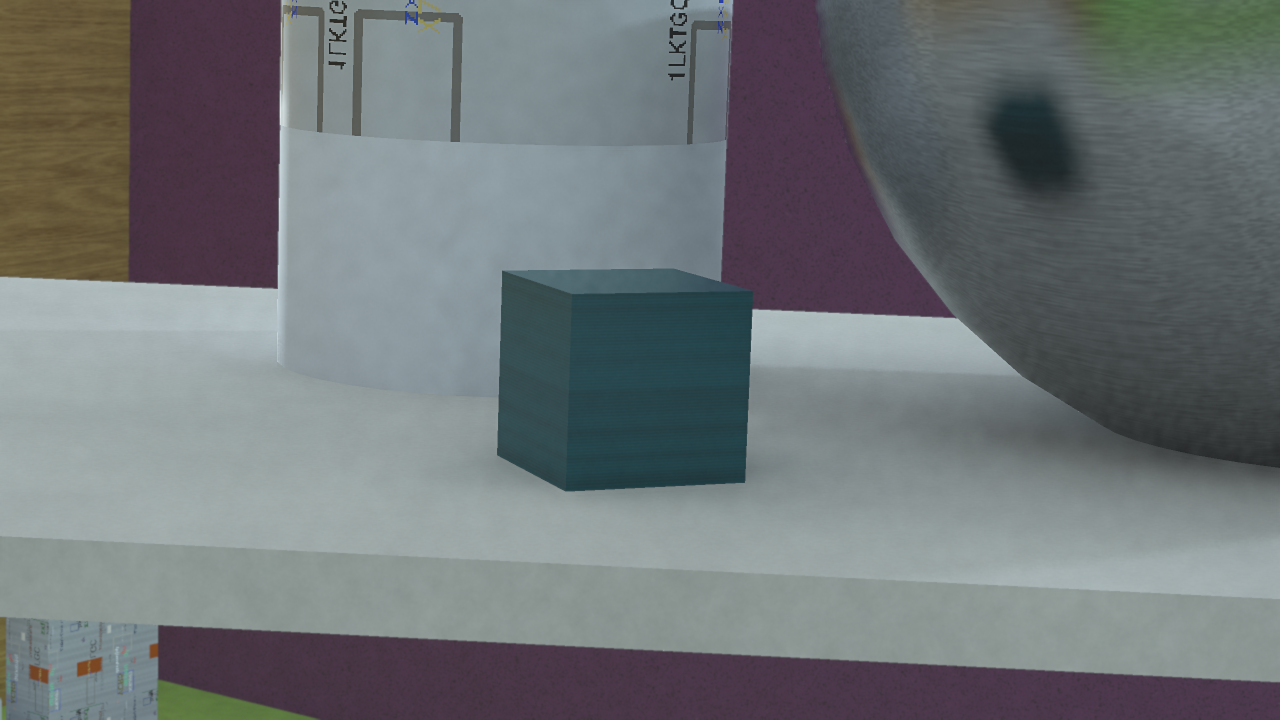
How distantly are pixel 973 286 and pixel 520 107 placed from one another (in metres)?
0.08

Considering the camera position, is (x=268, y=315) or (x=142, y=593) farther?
(x=268, y=315)

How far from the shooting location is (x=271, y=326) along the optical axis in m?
0.47

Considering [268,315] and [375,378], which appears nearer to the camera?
[375,378]

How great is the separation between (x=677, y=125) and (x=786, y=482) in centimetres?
8.8

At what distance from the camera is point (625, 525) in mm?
306

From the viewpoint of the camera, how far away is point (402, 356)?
398 millimetres

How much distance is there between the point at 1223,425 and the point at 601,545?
10.4cm

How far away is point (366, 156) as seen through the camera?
397mm

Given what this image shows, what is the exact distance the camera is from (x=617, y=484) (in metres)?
0.33

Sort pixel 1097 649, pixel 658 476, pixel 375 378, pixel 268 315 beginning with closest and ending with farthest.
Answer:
pixel 1097 649 < pixel 658 476 < pixel 375 378 < pixel 268 315

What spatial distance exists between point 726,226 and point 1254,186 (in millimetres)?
3563

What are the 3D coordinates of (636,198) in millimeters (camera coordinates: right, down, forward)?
(-1, -26, 400)

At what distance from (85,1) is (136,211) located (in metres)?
0.39

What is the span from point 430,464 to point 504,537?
0.04 metres

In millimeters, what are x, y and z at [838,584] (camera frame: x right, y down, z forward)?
(22, 25, 283)

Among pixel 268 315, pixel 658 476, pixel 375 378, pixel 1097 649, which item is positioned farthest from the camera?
pixel 268 315

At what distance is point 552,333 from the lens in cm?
32.7

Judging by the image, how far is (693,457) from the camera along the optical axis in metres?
0.33

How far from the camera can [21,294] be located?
0.50 metres

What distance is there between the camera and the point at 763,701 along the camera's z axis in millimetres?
3925

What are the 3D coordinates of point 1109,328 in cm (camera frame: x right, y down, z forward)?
(6.4, -0.4, 34.3)
